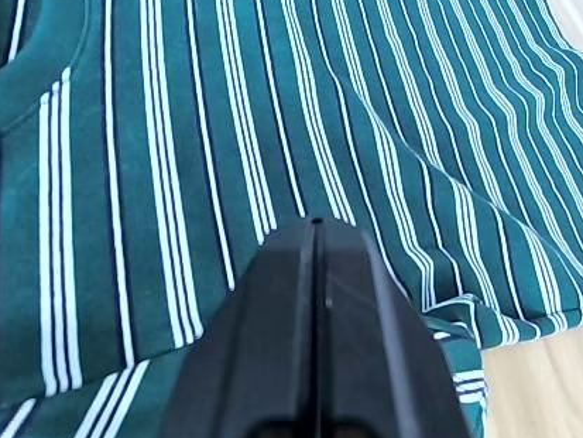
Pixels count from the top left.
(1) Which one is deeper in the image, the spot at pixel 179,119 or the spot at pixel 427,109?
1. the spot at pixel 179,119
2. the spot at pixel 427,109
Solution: 2. the spot at pixel 427,109
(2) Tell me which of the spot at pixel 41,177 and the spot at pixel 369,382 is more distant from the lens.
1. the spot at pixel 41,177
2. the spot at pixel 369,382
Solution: 1. the spot at pixel 41,177
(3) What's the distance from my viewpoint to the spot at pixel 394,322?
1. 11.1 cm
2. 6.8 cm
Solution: 2. 6.8 cm
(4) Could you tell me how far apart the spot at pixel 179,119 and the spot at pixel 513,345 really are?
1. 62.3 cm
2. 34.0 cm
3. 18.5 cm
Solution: 3. 18.5 cm
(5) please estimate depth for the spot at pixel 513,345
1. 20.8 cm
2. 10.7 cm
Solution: 1. 20.8 cm
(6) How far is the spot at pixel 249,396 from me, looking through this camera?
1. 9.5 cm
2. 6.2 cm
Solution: 2. 6.2 cm
